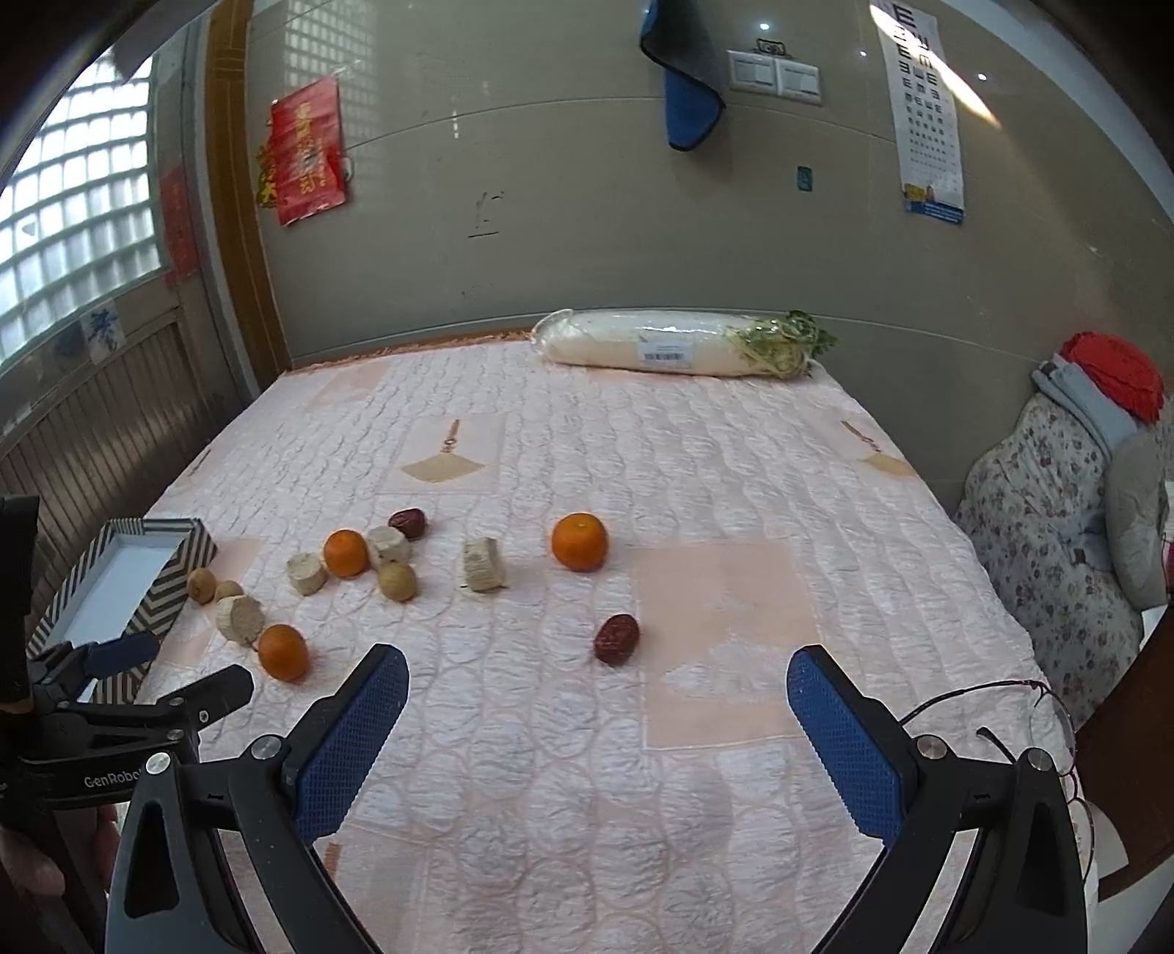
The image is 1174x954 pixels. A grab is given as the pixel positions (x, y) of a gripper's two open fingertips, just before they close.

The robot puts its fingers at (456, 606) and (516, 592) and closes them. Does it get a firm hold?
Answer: No

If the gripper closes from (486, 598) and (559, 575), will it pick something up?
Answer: No

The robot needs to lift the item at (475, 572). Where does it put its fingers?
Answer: [[448, 585], [520, 561]]

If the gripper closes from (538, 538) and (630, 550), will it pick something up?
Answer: Yes

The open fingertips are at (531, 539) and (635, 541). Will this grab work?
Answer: Yes

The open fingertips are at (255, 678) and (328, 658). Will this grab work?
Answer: Yes

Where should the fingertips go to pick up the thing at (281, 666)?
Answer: [[262, 692], [320, 632]]

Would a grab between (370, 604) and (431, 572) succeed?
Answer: Yes

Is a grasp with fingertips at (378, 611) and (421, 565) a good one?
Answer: Yes

